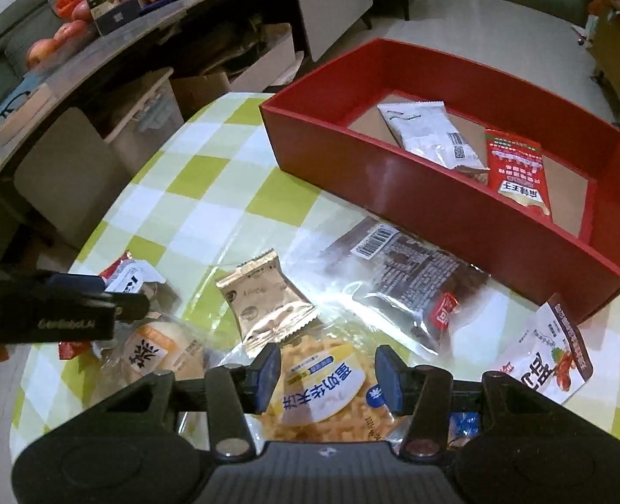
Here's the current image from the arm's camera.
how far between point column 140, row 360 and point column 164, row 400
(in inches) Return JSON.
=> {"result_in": 5.3}
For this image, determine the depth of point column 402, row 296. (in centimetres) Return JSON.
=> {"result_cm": 18.9}
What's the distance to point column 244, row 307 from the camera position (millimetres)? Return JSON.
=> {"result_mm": 210}
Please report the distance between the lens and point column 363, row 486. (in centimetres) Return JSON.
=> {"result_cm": 4.3}
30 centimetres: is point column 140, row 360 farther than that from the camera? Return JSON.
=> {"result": false}
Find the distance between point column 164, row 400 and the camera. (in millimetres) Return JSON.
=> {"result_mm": 68}
